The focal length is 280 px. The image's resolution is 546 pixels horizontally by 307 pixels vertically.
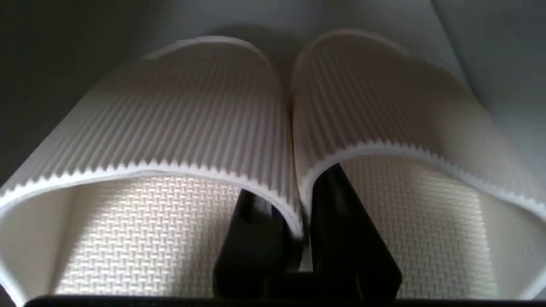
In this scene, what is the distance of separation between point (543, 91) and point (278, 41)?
0.648ft

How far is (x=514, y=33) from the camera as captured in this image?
22.1cm

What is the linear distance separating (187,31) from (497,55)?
26.2 cm

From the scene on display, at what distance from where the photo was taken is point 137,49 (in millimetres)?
235

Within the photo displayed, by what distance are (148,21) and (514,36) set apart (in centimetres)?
29.2

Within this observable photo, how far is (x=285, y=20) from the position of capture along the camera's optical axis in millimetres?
224

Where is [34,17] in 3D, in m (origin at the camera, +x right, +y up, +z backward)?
(-0.188, 0.107, -0.222)

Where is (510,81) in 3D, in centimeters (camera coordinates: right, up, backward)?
(19.3, 5.6, -22.3)

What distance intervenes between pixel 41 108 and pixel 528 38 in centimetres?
39.1

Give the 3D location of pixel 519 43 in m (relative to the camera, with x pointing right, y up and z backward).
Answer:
(0.193, 0.084, -0.216)

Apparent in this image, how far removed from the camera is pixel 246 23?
22.5 cm

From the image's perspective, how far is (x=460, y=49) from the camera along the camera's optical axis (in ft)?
0.86

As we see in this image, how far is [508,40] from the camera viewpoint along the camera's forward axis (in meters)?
0.23

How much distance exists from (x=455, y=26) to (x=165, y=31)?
0.26 metres

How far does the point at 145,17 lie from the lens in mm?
223

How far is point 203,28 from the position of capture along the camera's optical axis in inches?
8.94

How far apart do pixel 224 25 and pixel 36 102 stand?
175mm

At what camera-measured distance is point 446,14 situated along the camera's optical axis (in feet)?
0.81
